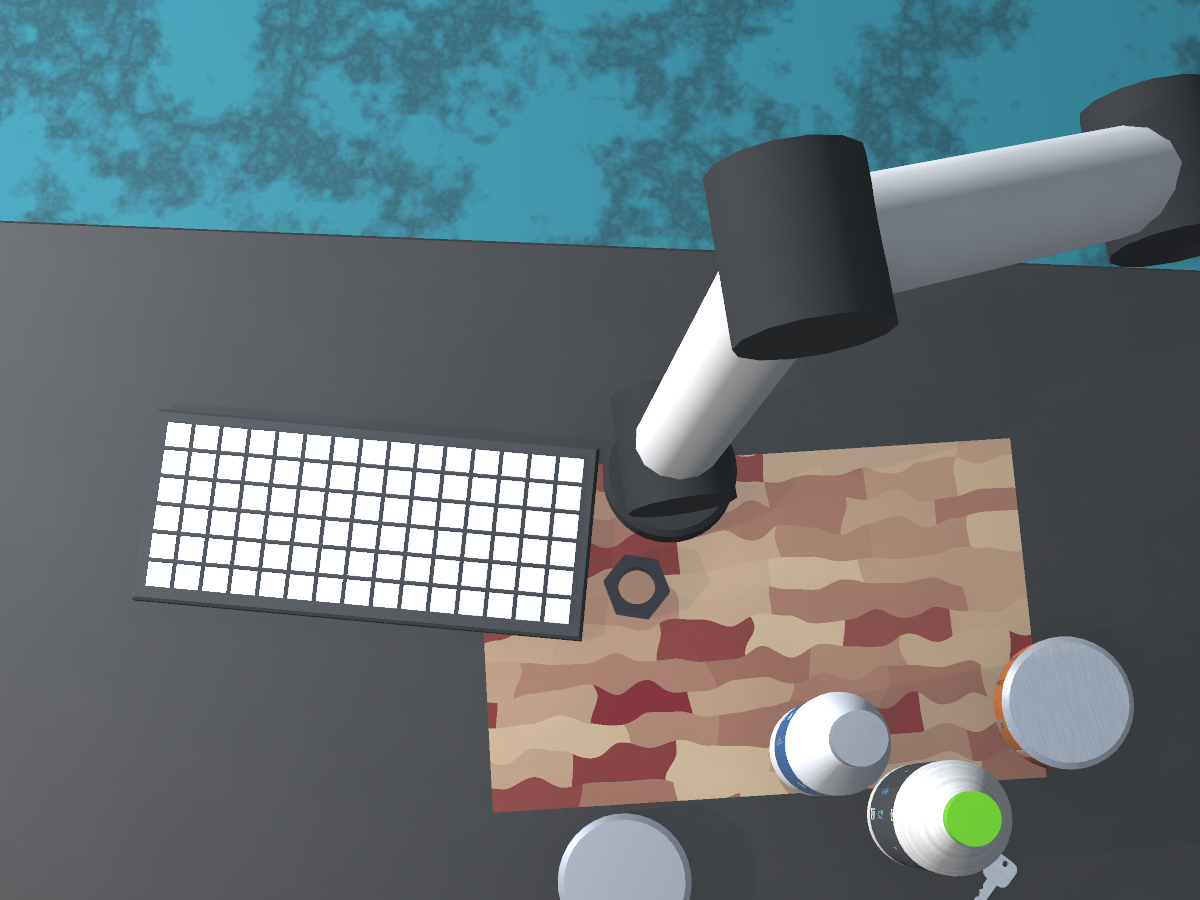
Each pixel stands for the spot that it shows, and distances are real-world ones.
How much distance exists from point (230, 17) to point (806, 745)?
1.463m

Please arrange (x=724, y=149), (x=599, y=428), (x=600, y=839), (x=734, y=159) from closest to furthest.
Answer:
(x=734, y=159) → (x=600, y=839) → (x=599, y=428) → (x=724, y=149)

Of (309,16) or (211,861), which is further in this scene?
(309,16)

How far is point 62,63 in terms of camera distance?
2.193 m

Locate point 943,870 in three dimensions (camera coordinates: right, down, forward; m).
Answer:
(0.198, 0.242, 1.050)

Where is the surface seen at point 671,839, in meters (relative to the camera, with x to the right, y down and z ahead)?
(0.045, 0.248, 1.158)

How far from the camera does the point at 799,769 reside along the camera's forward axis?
3.473 ft

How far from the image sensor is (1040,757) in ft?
3.823

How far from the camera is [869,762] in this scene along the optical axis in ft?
3.186

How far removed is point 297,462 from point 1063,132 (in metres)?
1.265

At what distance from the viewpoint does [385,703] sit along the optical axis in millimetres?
1210

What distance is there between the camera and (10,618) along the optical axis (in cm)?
122.3

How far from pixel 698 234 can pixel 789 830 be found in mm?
1077

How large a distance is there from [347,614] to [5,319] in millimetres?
321

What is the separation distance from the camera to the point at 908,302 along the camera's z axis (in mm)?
1257

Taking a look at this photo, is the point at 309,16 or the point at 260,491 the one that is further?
the point at 309,16

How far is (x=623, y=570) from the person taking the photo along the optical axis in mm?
1204

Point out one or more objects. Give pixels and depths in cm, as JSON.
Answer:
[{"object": "key", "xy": [997, 876], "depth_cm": 118.1}, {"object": "bottle", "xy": [940, 817], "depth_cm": 102.5}]
